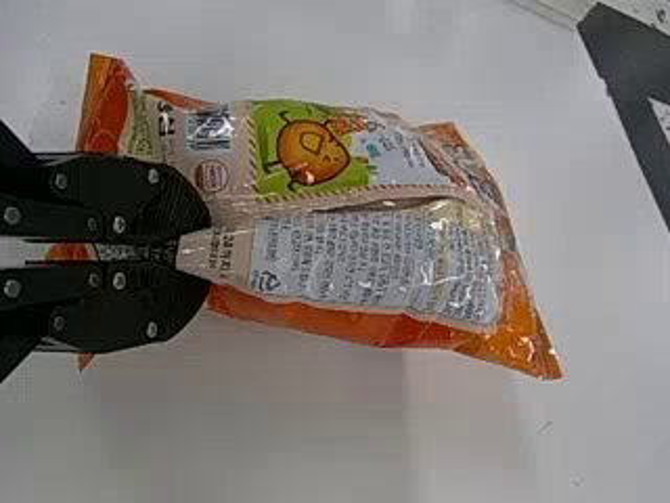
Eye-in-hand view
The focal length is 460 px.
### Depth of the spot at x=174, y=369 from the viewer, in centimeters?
21.9 centimetres.

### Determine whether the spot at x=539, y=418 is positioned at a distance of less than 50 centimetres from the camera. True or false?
True.

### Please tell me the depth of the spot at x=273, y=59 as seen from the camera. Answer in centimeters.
Somewhere near 34.5 centimetres.

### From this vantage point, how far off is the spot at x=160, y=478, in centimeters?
Approximately 19.7 centimetres.

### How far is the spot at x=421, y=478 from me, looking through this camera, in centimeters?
Depth: 23.6 centimetres.

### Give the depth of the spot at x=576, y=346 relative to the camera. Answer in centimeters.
31.6 centimetres, roughly.

